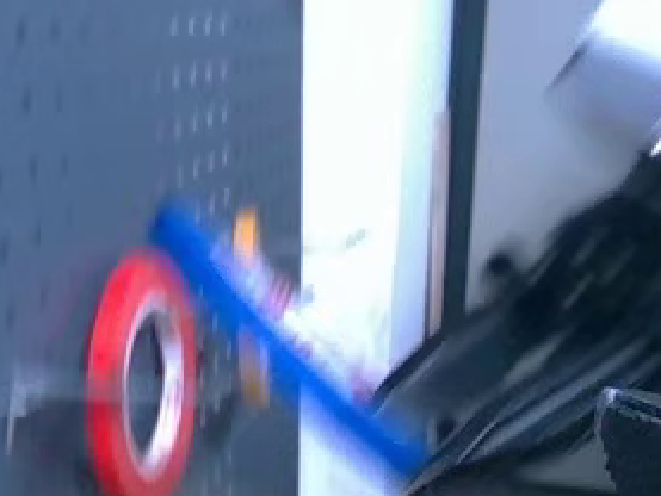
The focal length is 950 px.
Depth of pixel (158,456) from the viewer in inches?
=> 16.4 inches.
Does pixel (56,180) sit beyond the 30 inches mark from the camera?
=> Nope.
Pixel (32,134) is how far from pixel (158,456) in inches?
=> 6.4 inches.
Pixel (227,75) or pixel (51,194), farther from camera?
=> Pixel (227,75).
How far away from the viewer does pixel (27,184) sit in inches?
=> 12.9 inches.
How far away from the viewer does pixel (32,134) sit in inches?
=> 13.0 inches.
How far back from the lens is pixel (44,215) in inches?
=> 13.4 inches.
